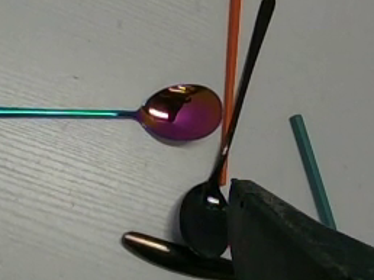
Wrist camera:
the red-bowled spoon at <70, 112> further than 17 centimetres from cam yes
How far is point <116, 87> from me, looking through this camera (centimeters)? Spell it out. thirty-nine centimetres
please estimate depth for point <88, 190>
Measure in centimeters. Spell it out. thirty-seven centimetres
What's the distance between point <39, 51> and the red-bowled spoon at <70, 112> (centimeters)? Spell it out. five centimetres
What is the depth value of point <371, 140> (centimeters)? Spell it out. forty-seven centimetres
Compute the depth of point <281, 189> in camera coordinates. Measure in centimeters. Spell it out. forty-three centimetres
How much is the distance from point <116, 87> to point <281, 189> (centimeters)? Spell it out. fourteen centimetres
